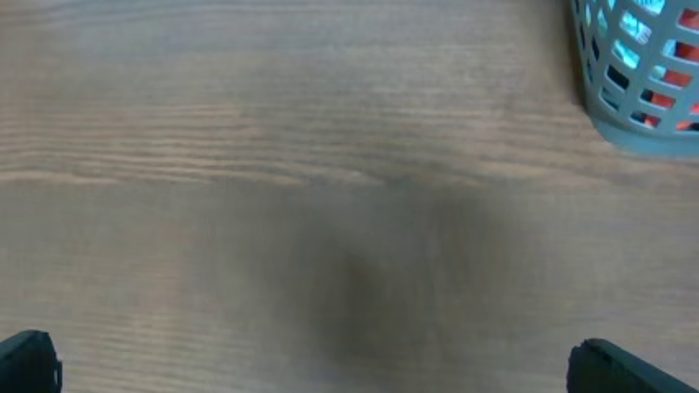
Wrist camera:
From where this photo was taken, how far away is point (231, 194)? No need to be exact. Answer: 0.42 m
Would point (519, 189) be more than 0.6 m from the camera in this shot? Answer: nope
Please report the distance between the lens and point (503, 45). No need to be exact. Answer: 0.47 m
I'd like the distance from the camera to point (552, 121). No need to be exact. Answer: 0.42 m
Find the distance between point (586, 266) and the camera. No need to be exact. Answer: 0.37 m
